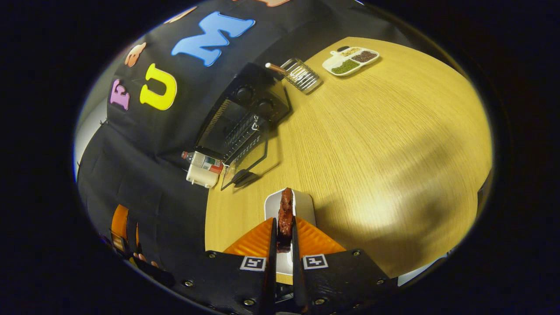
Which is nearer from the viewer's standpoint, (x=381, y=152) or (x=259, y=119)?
(x=381, y=152)

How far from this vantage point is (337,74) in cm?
25.8

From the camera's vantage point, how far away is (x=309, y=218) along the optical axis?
18.1 centimetres

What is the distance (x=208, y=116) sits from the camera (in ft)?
1.106

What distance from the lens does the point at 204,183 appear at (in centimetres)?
63.9

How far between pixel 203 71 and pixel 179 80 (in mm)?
155

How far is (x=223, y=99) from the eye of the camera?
30.1 cm

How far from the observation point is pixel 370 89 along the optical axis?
19.2 cm

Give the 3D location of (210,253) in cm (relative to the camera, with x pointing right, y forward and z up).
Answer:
(-4.5, 6.2, -6.7)

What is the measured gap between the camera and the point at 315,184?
22.3 centimetres

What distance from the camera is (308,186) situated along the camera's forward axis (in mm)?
233

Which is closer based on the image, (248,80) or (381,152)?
(381,152)

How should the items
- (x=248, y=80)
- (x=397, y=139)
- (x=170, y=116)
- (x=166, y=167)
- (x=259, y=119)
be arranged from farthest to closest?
1. (x=166, y=167)
2. (x=170, y=116)
3. (x=259, y=119)
4. (x=248, y=80)
5. (x=397, y=139)

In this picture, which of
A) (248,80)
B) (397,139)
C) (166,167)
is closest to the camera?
(397,139)

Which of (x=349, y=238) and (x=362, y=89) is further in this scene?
(x=362, y=89)

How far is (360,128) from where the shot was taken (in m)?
0.192

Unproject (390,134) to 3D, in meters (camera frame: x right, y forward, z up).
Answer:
(0.151, 0.149, 0.041)

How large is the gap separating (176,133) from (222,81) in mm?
494

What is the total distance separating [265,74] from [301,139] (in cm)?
33.5

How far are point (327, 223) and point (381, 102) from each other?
0.765ft

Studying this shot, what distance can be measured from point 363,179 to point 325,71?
36.2 centimetres

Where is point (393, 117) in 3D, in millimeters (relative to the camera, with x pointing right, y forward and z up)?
(165, 148, 72)

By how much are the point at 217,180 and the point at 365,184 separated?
2.199 feet
